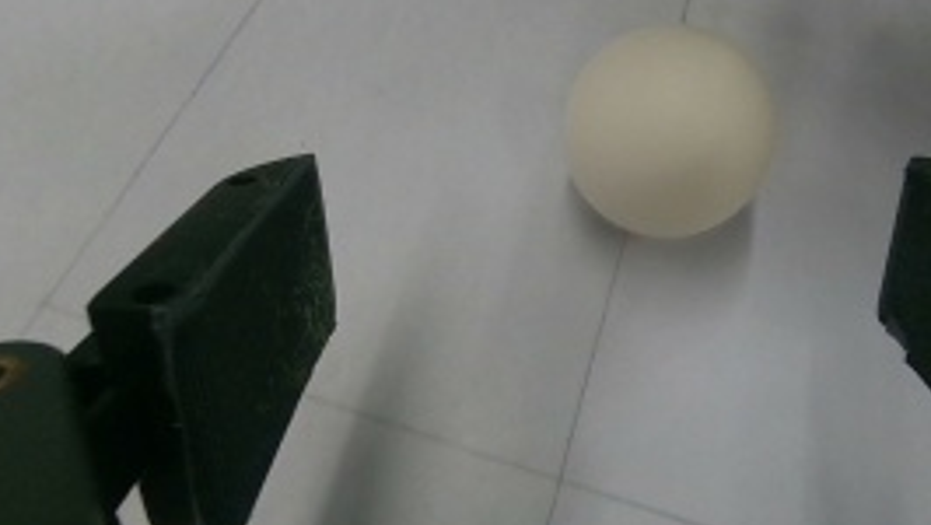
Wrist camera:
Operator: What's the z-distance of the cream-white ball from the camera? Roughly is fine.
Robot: 130 mm.
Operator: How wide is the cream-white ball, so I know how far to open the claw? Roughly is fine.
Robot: 37 mm.
